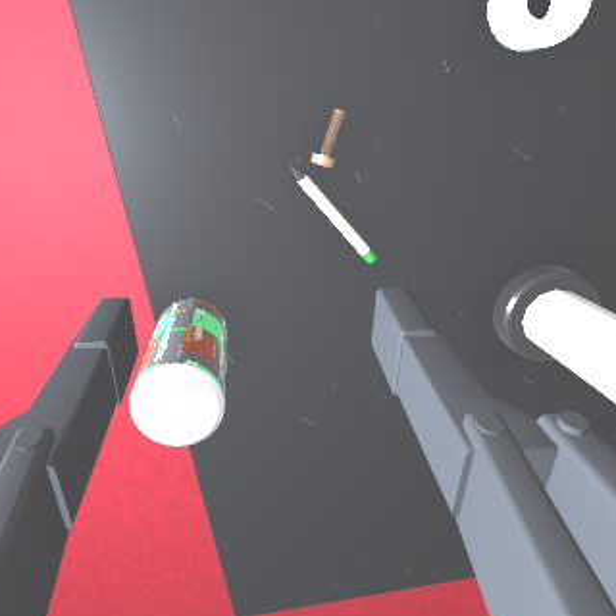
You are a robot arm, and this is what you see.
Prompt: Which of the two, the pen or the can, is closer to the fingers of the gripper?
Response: the can

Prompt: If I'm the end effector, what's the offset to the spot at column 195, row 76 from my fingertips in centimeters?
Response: left by 4.3 cm, up by 5.4 cm, forward by 27.4 cm

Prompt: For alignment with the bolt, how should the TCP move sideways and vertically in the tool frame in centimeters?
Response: right by 6.9 cm, up by 0.4 cm

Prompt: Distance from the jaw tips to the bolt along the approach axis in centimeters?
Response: 25.6 cm

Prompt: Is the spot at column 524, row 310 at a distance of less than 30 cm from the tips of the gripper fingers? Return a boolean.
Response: false

